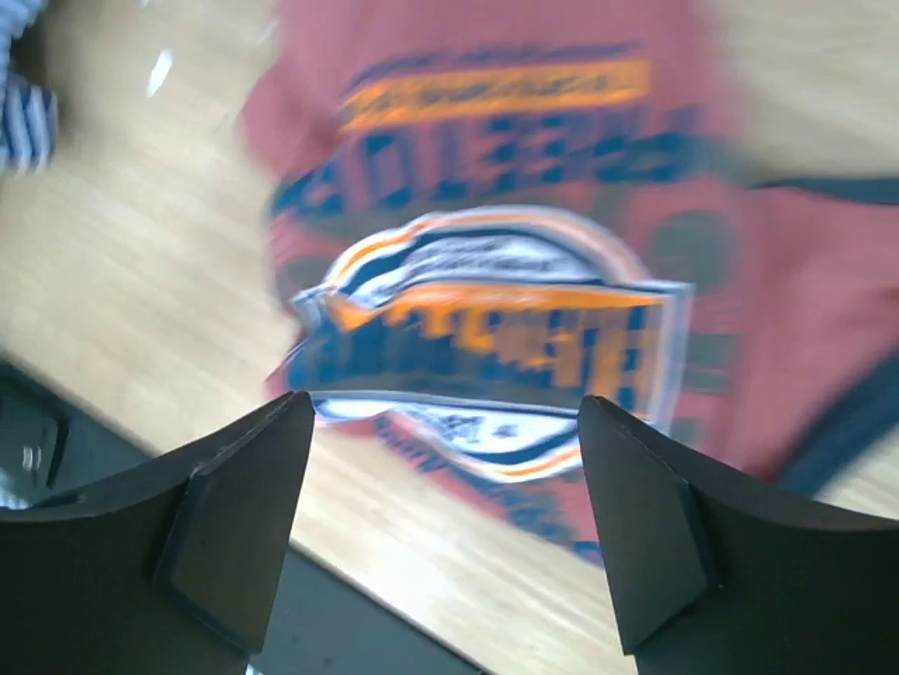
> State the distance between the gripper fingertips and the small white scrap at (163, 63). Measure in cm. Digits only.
26.2
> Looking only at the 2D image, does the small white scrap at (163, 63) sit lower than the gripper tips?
no
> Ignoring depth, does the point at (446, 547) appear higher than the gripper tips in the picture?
no
